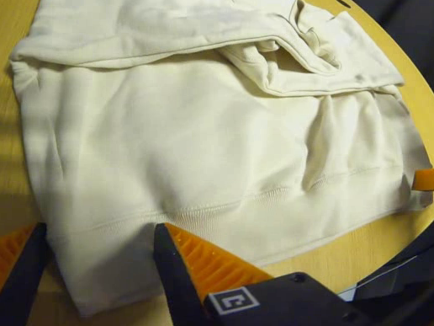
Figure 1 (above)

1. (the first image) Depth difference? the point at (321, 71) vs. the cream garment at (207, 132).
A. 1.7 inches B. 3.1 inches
B. 3.1 inches
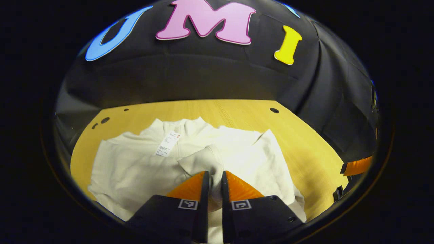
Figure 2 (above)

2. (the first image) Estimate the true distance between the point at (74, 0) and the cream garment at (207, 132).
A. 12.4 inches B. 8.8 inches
B. 8.8 inches
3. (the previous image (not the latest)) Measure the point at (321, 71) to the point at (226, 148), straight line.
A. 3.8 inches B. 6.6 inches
B. 6.6 inches
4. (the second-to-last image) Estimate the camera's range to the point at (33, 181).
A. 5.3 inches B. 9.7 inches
A. 5.3 inches
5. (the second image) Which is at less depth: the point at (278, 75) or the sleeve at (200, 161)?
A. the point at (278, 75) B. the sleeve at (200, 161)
B. the sleeve at (200, 161)
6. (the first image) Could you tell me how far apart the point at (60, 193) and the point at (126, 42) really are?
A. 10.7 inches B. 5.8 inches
B. 5.8 inches
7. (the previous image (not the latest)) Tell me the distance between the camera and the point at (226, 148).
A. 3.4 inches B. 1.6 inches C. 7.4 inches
C. 7.4 inches
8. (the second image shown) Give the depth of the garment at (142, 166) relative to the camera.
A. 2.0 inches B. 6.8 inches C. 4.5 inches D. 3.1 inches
B. 6.8 inches
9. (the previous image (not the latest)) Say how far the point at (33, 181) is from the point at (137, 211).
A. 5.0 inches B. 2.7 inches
B. 2.7 inches
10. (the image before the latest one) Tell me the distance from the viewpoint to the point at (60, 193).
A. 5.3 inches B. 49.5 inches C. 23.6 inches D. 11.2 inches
A. 5.3 inches
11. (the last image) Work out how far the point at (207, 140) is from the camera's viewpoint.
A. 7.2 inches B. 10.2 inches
B. 10.2 inches
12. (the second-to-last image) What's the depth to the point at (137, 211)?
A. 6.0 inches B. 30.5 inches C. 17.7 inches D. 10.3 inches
A. 6.0 inches
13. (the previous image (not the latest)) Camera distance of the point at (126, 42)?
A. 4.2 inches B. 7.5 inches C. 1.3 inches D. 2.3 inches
B. 7.5 inches
